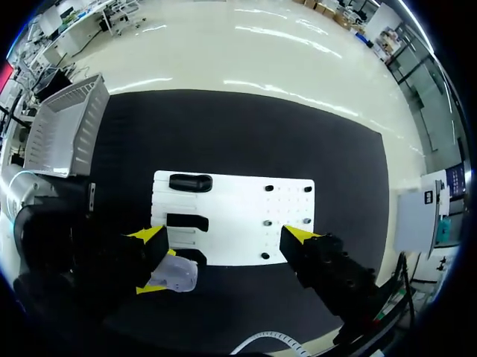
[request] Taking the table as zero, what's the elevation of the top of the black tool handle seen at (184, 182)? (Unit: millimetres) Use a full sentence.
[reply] Measured up from the table, the highest point of the black tool handle seen at (184, 182) is at 34 millimetres.
